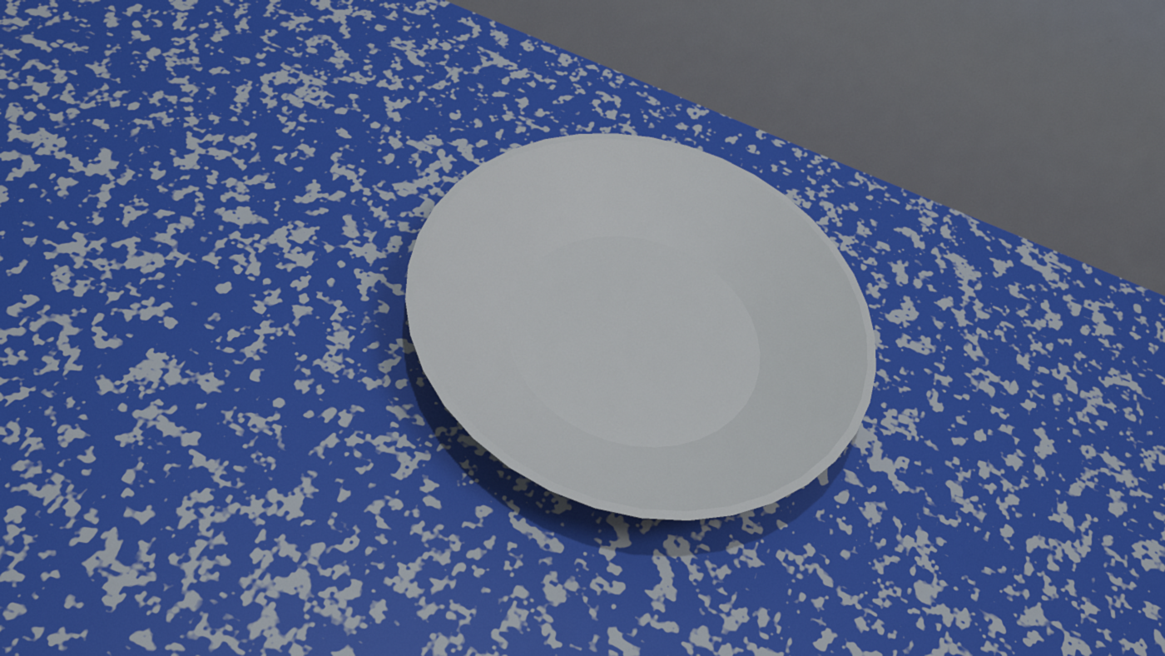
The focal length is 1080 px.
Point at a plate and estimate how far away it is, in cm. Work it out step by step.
Position in the image: (641, 326)
Edges: (416, 240), (865, 412)
Size in pixels = √((865 − 416)² + (412 − 240)²) = 481 px
Real size ≈ 16.0 cm
Depth = focal length × real size ÷ size in pixels = 1080 × 16.0 ÷ 481 = 35.9 cm
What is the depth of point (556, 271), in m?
0.391
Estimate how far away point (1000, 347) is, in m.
0.413
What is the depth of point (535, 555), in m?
0.329
